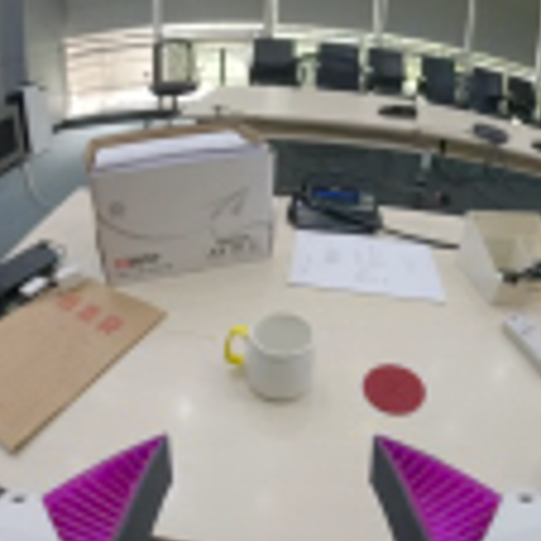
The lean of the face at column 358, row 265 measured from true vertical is 89 degrees.
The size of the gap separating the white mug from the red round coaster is 84 mm.
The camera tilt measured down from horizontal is 34 degrees.
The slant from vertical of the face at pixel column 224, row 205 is 2 degrees.
